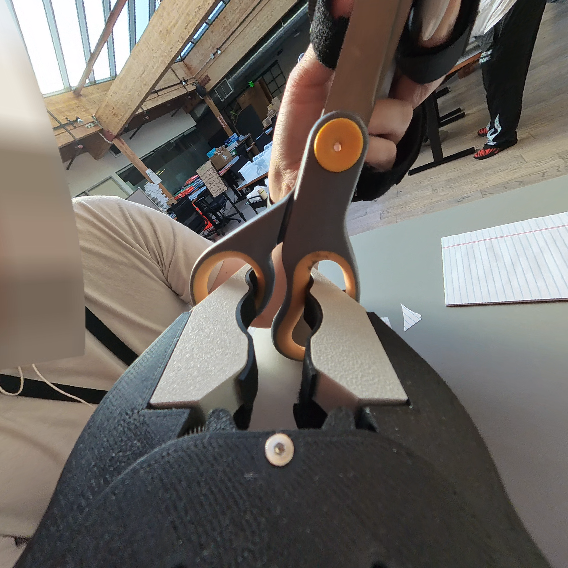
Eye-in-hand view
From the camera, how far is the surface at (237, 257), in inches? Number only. 4.4
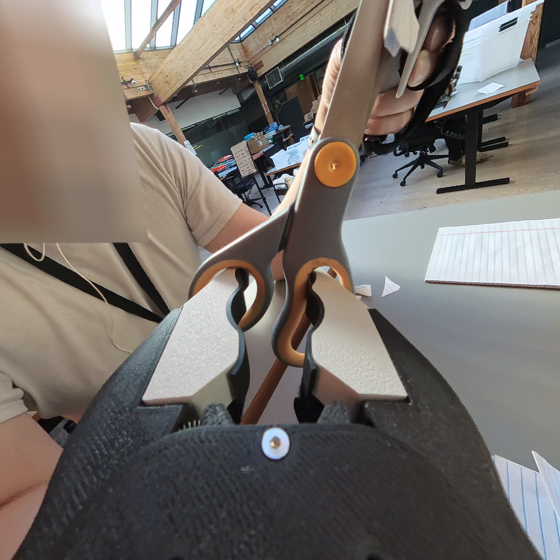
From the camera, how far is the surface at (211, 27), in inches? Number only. 185.7
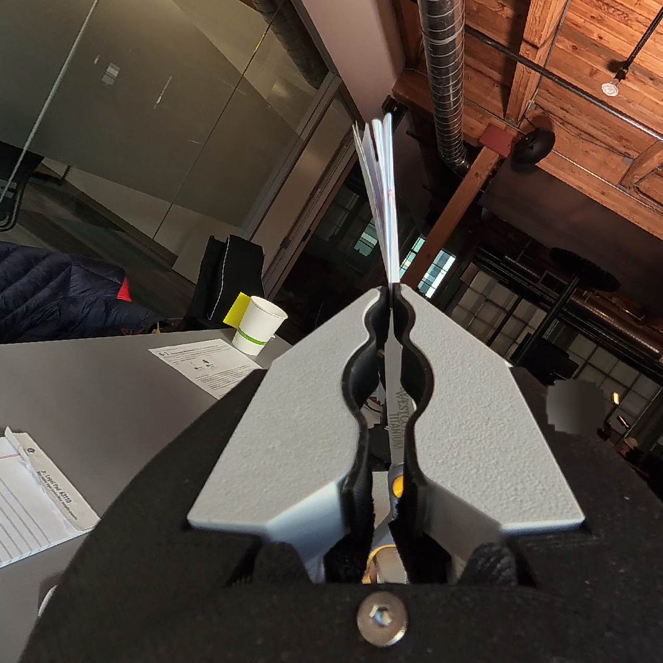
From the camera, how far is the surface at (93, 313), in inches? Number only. 39.4
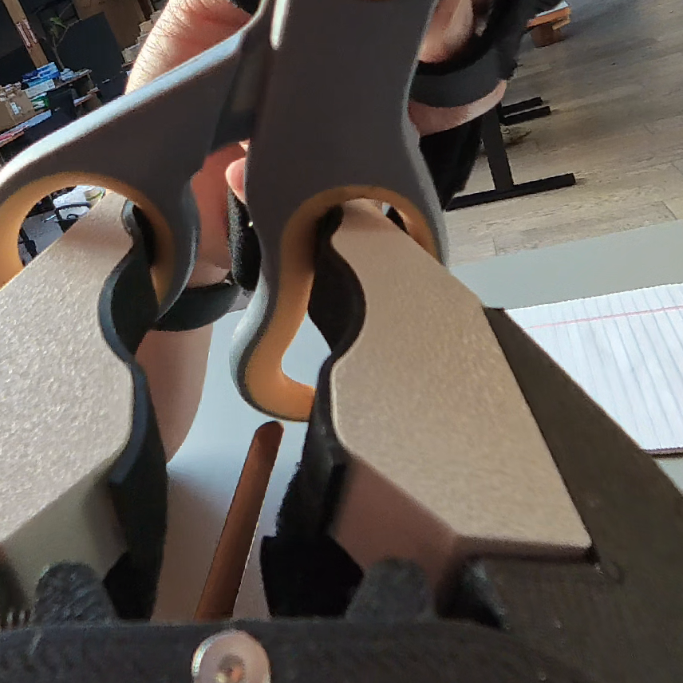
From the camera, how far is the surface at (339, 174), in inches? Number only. 4.2
